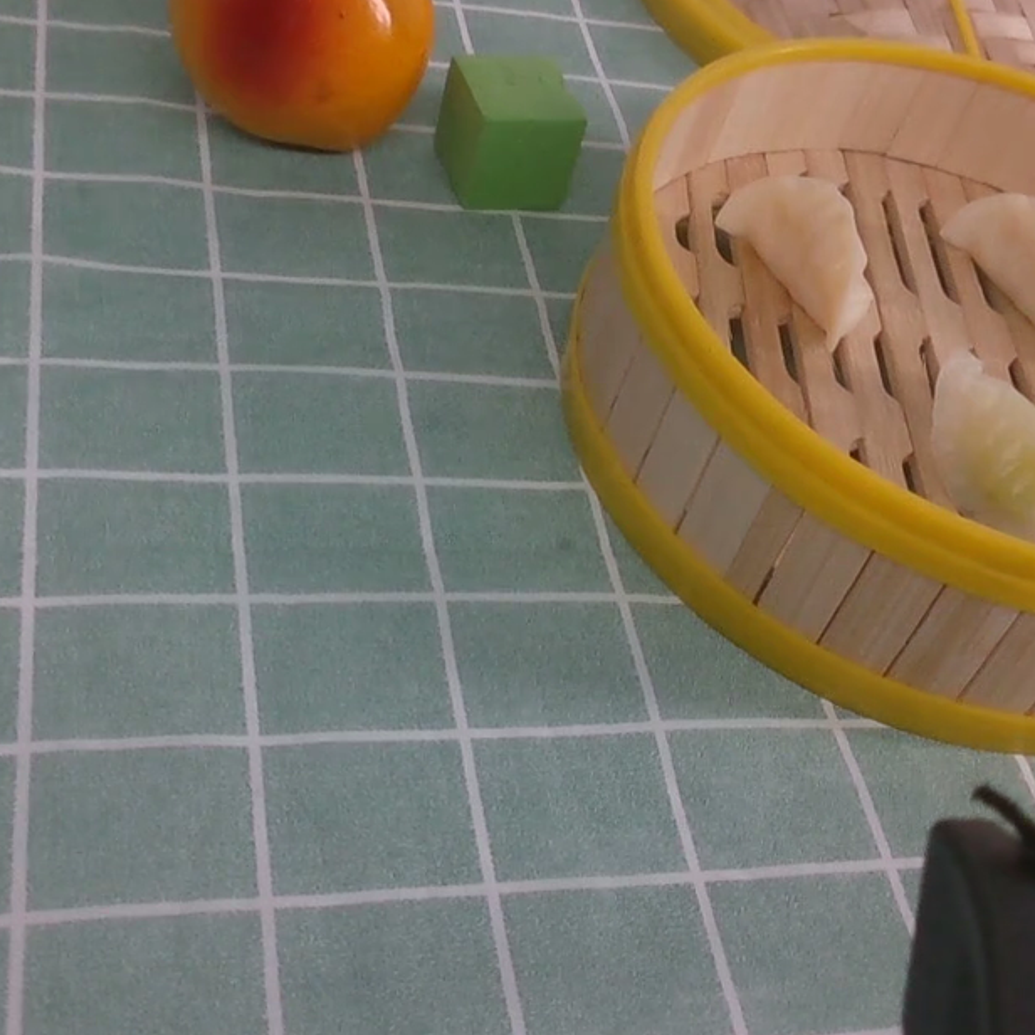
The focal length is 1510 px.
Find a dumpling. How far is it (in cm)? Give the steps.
Location: (787, 214)
Edges: (754, 180), (869, 306)
Apparent span = sqrt((869 - 754)^2 + (306 - 180)^2) = 171 px
Actual span ≈ 5.1 cm
Distance = focal length * actual span / apparent span = 1510 * 5.1 / 171 = 45.0 cm
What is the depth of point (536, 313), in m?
0.46
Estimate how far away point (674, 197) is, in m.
0.44
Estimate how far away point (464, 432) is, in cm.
42.0
